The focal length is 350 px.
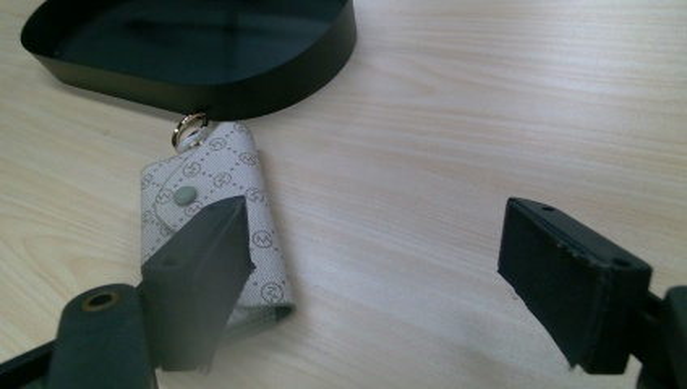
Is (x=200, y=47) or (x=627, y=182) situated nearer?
(x=627, y=182)

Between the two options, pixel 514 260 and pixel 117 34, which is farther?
pixel 117 34

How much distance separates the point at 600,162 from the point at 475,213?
0.211 feet

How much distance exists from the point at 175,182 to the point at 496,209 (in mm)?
150

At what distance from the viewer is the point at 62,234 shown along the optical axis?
19.8cm

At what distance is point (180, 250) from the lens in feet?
0.232

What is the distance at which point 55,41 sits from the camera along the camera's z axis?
0.320m

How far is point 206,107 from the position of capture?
0.219m

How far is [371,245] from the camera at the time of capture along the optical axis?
0.530 feet

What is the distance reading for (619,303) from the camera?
0.064 m

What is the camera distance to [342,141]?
7.85 inches

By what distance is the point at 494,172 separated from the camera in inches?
6.75

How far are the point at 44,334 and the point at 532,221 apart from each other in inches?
8.31

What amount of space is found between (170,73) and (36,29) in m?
0.150

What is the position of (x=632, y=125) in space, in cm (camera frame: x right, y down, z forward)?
(14.3, -3.4, 17.2)

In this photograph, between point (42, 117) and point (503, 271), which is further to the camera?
point (42, 117)

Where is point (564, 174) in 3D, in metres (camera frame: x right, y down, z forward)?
(0.104, -0.009, 0.164)

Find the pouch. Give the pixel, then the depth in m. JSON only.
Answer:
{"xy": [211, 177], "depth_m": 0.166}
